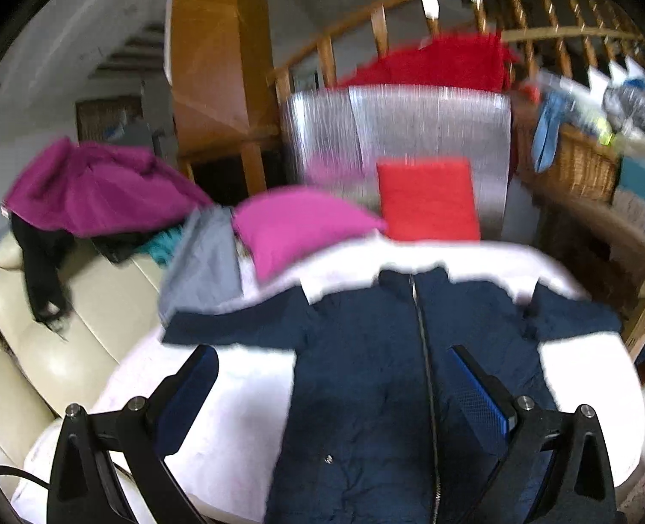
The direct distance between the dark navy zip-up jacket at [364, 362] and the surface at [110, 208] works out to 28.8 in.
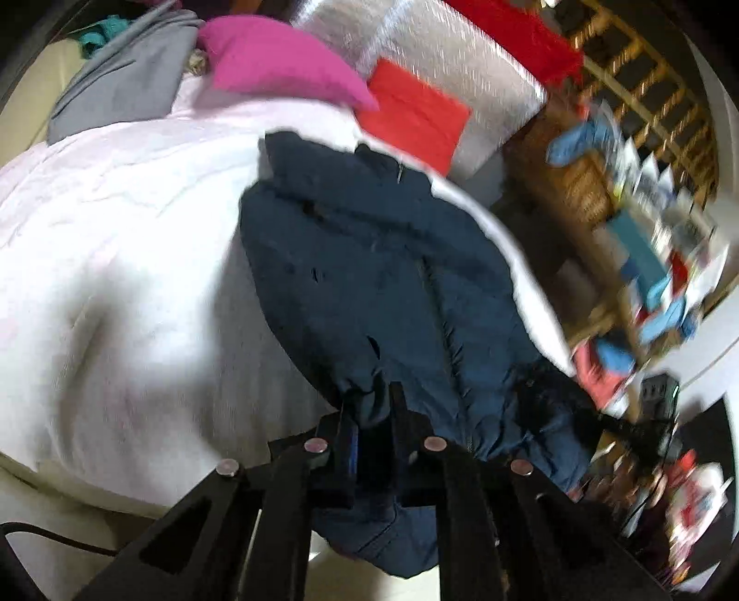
The direct distance between the surface at [458, 307] and the dark navy jacket at [369, 268] works out to 5.3 in.
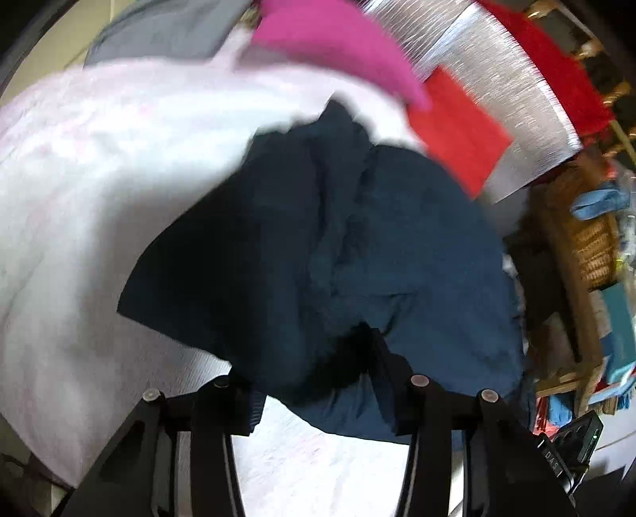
The direct distance between the navy garment at [358, 239] and the surface at [175, 125] works out to 8.5 in.
